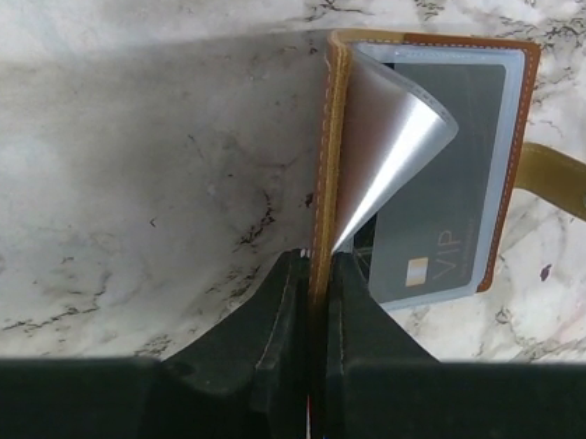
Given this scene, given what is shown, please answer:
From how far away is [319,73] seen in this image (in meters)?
0.169

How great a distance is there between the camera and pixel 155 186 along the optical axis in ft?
0.518

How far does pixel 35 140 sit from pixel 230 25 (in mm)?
58

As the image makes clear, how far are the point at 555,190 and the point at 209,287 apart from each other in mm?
131

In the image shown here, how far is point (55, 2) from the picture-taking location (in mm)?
130

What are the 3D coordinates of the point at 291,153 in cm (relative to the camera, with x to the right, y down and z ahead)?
(0.0, -2.1, 17.5)

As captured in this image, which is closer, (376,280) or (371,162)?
(371,162)

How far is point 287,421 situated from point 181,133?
96 mm

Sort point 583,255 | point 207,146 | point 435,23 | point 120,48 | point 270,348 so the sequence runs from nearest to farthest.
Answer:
point 270,348 < point 120,48 < point 207,146 < point 435,23 < point 583,255

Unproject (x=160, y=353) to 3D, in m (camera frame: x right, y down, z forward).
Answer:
(-0.041, 0.042, 0.179)

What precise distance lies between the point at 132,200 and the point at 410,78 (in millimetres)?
86

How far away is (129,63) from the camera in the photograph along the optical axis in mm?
142

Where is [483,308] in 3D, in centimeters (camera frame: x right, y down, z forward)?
(9.1, 4.2, 25.6)

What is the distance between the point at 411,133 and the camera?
5.03 inches

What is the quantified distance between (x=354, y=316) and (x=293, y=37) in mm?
96

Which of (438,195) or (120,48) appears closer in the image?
(120,48)

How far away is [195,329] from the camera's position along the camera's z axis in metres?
0.182

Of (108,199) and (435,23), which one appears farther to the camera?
(435,23)

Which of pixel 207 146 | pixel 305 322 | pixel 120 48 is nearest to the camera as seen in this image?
pixel 305 322

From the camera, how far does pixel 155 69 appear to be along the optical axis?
146mm

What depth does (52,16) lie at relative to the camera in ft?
0.428

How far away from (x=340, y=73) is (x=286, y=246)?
3.01 inches

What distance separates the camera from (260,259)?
0.603ft
